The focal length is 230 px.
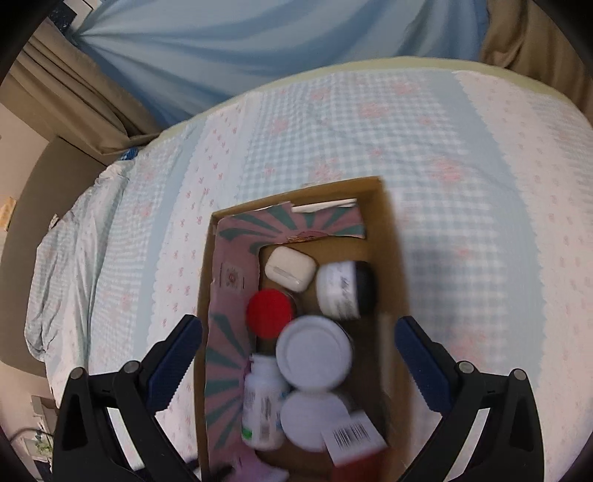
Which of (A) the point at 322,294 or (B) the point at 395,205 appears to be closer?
(A) the point at 322,294

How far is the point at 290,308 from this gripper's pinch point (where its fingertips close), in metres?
0.099

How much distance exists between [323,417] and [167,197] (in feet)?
1.609

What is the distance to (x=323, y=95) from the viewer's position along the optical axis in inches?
13.85

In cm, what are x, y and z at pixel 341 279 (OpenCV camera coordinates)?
(3.9, 2.4, 19.3)

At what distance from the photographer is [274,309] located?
0.229 metres

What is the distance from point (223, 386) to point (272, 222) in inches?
6.78

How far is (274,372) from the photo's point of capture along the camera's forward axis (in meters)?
0.203

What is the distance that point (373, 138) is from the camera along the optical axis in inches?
11.27

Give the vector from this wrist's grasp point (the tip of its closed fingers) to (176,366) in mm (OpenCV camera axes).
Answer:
(-49, 10, -55)

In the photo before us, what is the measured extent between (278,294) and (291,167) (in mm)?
193

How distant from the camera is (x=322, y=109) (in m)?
0.339

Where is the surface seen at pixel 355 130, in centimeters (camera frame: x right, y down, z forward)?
(9.1, -18.4, 30.1)

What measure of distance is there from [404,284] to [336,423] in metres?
0.136

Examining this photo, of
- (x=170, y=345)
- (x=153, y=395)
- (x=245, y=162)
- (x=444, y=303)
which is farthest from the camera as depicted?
(x=245, y=162)

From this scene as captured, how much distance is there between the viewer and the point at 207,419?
159 mm

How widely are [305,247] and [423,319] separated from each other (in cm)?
15.7

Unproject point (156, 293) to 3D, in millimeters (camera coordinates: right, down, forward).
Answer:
(-256, 77, 358)

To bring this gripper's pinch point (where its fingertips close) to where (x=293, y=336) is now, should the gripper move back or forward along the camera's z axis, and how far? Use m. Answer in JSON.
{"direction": "forward", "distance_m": 0.058}

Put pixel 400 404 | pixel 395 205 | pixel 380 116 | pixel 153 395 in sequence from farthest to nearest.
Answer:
pixel 380 116
pixel 395 205
pixel 400 404
pixel 153 395

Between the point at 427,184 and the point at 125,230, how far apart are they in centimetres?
67.5

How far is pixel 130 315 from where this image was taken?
1.238ft

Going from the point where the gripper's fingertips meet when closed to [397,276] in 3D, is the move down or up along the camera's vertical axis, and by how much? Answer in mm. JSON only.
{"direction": "up", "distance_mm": 21}

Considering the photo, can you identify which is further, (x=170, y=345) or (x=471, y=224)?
(x=471, y=224)

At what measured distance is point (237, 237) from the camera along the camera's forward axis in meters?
0.239

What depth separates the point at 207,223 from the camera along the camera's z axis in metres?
0.356

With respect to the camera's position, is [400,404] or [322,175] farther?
[322,175]
